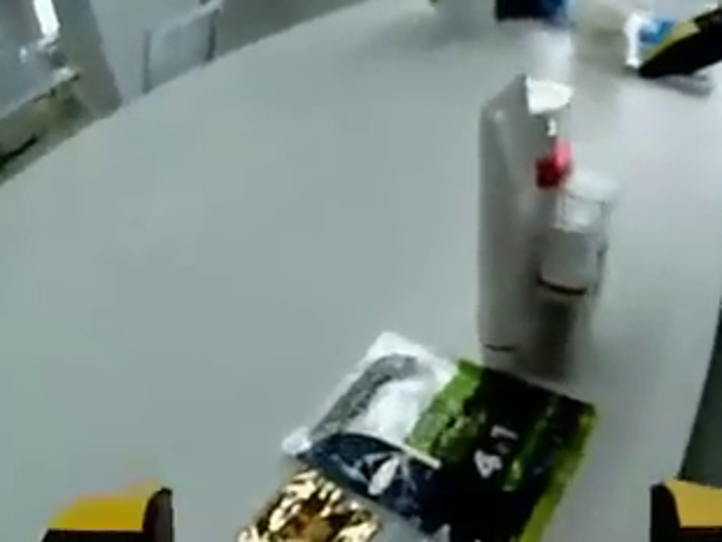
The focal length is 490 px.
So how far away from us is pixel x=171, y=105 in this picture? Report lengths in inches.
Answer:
That's 36.1 in.
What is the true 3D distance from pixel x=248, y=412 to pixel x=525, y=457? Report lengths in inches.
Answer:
~7.1 in
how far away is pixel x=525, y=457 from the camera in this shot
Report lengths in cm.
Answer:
Depth: 25.3 cm.
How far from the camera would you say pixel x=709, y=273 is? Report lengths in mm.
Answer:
It's 328 mm away.
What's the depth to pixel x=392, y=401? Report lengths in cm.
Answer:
I'd say 30.2 cm.
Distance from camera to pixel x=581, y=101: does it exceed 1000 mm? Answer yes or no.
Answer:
no
